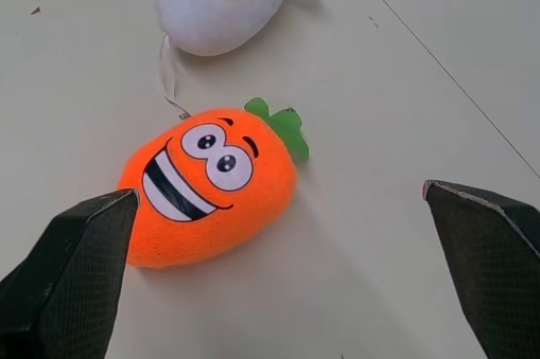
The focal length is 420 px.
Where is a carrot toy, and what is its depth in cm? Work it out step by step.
Pixel: (212, 186)
Endpoints: (169, 130), (228, 249)
Apparent size = sqrt((228 - 169)^2 + (249 - 130)^2) = 133 px
Actual size: about 6.0 cm
Depth = focal length * actual size / apparent size = 420 * 6.0 / 133 = 18.9 cm
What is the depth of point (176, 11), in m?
0.223
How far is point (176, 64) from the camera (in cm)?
26.0
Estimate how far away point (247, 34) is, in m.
0.239
